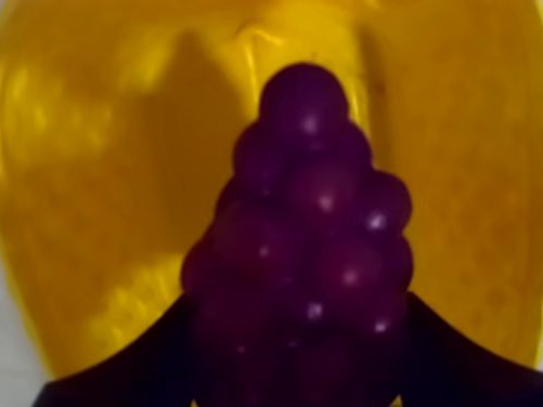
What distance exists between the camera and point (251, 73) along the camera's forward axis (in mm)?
213

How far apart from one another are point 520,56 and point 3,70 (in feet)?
0.571

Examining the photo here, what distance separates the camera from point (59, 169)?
0.165 meters

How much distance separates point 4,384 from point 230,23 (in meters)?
0.360

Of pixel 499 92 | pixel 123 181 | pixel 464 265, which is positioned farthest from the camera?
pixel 123 181

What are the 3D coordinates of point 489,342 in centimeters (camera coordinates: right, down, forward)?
(9.2, 5.9, 15.3)

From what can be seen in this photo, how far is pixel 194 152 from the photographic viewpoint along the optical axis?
22.4 cm

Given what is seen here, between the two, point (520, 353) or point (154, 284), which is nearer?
point (520, 353)

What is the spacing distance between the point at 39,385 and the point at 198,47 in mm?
305

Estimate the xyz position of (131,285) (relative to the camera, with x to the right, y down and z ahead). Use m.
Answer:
(-0.073, 0.042, 0.207)

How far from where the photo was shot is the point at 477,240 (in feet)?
0.511

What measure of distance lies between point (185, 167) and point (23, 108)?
102 millimetres

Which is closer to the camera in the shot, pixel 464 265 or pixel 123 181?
pixel 464 265

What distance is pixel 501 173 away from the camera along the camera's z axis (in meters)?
0.133

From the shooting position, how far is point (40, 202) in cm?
15.3

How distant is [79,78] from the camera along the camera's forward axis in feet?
0.553

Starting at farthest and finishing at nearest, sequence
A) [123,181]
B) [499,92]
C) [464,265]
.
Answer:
[123,181] > [464,265] > [499,92]

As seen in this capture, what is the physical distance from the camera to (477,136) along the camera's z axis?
14.3 centimetres

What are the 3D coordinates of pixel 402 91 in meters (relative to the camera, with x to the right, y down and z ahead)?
(0.064, -0.055, 0.194)

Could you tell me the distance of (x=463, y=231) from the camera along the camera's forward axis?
166mm

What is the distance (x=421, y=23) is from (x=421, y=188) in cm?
8.1

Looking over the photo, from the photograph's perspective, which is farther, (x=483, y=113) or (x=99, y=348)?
(x=99, y=348)

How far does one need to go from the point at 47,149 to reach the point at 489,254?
0.605 ft
